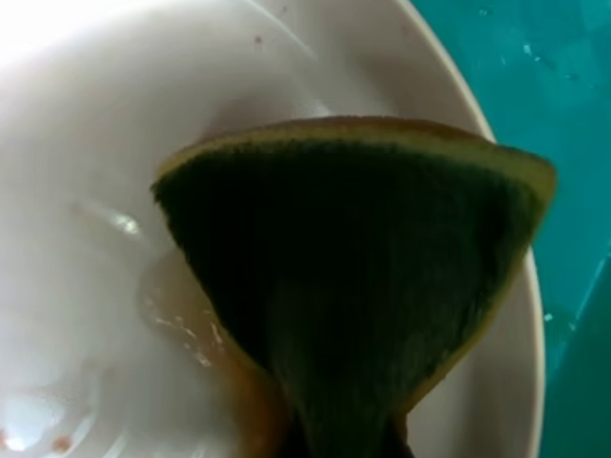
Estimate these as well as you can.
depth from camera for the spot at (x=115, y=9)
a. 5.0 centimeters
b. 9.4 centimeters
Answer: b
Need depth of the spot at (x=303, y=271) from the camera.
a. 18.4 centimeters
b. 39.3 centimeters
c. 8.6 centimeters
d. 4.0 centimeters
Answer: c
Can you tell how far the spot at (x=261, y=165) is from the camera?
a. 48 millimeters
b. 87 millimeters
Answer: b
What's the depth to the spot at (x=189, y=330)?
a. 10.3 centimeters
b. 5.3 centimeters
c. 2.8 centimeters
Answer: a
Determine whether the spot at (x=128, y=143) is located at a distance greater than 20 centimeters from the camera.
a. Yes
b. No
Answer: b
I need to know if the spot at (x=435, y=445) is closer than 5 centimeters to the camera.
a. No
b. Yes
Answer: a
